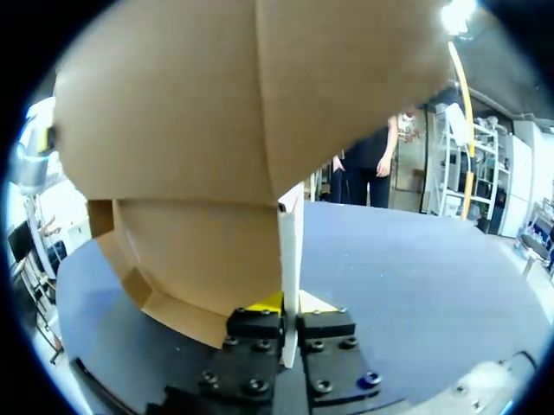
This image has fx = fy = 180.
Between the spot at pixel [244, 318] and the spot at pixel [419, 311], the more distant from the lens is the spot at pixel [419, 311].
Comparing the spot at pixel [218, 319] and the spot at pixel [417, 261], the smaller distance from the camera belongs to the spot at pixel [218, 319].
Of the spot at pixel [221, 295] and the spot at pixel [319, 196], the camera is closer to the spot at pixel [221, 295].
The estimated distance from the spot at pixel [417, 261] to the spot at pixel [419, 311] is one hundred twenty millimetres.
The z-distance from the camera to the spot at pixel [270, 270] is one hundred sixteen millimetres.
